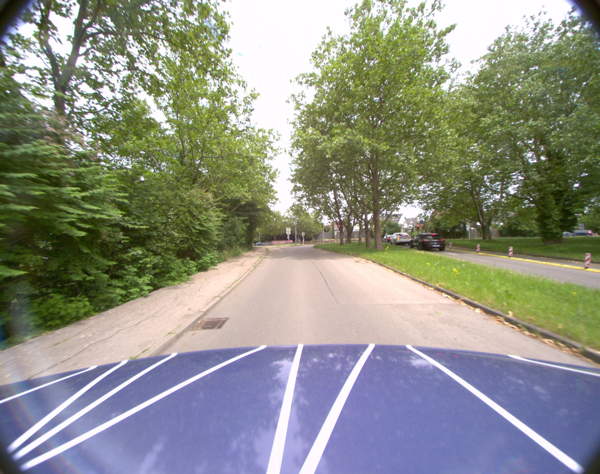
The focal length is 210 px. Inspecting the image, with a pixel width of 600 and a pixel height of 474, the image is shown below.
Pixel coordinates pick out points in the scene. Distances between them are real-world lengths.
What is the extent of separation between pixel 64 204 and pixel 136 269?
3.12 m

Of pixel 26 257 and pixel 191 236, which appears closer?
pixel 26 257

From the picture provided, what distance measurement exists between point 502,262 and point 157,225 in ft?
56.2

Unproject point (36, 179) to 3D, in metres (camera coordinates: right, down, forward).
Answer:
(-3.89, -0.88, 3.09)

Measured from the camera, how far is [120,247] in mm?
4665

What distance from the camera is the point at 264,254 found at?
63.6 feet

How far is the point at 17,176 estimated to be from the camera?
2748 mm

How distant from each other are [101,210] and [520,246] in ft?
94.7

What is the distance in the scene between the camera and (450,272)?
7.67 meters

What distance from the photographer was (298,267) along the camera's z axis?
1075cm

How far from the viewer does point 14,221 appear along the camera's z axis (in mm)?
2511

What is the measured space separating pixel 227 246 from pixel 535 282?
1515 cm

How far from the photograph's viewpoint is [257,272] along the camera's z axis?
9.99 m

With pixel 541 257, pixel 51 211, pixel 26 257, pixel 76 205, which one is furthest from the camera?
pixel 541 257

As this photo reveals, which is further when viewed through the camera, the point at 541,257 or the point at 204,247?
the point at 541,257

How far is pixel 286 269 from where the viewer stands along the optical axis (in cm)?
1054

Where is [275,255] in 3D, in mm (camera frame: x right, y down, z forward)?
(-2310, 1484, 19056)

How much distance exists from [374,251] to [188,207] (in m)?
13.5

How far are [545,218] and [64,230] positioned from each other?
93.0ft

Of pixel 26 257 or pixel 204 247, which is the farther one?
pixel 204 247

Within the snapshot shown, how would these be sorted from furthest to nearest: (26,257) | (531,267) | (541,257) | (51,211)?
(541,257)
(531,267)
(26,257)
(51,211)

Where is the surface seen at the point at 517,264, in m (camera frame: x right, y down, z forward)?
(11.62, 1.35, 11.29)

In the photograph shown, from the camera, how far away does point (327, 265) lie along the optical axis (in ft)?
37.0
